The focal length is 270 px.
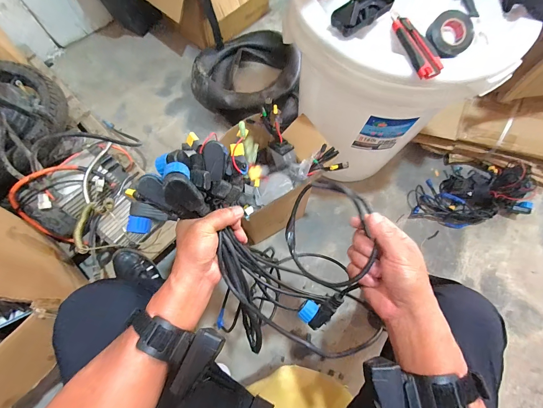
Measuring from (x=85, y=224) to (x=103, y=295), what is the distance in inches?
13.88

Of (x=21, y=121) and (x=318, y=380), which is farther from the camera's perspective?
(x=21, y=121)

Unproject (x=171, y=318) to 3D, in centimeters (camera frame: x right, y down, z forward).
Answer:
(-11.6, 13.2, 31.3)

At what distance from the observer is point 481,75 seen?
0.47m

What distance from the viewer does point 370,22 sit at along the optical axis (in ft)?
1.51

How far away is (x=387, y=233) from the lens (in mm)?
306

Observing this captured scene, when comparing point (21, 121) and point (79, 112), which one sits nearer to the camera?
point (21, 121)

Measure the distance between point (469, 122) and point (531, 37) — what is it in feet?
1.45

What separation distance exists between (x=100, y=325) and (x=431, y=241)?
90.7cm

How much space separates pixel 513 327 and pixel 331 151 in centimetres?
76.8

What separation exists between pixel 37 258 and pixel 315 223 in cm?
72.7

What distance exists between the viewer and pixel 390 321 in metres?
0.30

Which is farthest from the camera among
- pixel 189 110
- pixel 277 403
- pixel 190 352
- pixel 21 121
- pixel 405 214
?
pixel 189 110

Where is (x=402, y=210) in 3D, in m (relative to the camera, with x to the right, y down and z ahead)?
(0.443, 0.021, 0.914)

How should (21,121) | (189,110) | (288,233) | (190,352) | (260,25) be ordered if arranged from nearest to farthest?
(190,352) < (288,233) < (21,121) < (189,110) < (260,25)

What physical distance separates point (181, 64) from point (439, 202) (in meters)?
1.15

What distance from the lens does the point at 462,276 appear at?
839mm

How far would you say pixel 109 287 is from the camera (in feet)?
1.31

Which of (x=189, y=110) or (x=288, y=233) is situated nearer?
(x=288, y=233)

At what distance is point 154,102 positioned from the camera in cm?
107.5

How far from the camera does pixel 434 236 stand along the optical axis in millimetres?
879

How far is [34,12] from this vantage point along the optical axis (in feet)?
3.31

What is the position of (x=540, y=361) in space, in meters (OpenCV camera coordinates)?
(0.760, 0.444, 0.762)
